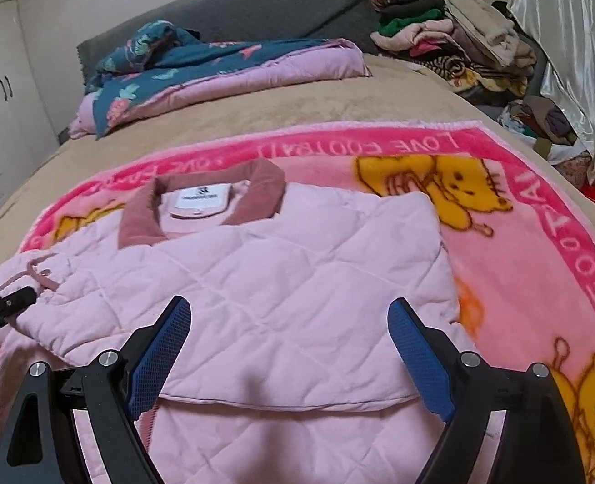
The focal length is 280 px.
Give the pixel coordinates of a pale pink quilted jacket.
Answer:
(291, 284)

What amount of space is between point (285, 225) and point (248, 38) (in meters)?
1.674

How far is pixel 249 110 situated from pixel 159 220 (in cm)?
55.5

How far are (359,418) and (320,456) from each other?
0.036 m

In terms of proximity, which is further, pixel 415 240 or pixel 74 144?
pixel 74 144

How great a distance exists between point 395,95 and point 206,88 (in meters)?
0.684

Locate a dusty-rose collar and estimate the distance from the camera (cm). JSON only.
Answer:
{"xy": [259, 192], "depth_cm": 33.1}

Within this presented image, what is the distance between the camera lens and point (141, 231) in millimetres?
316

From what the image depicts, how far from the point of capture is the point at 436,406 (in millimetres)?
68

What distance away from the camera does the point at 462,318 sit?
0.212 metres

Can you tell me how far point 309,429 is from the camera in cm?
15.3

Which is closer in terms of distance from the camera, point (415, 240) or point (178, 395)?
point (178, 395)

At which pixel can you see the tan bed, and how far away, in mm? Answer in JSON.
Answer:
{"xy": [337, 106], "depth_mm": 683}

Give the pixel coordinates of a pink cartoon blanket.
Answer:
[564,247]

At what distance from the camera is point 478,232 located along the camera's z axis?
0.931 feet

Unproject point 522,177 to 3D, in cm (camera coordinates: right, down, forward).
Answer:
(35.8, -9.5, 32.7)

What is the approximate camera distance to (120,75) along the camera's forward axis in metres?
0.991

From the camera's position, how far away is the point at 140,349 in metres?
0.077

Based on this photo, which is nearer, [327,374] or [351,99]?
[327,374]

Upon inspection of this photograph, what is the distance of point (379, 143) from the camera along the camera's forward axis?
458 millimetres

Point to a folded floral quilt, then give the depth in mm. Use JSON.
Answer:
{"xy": [210, 64], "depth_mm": 966}

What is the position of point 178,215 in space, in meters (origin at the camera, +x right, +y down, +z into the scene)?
(-0.160, -0.034, 0.352)
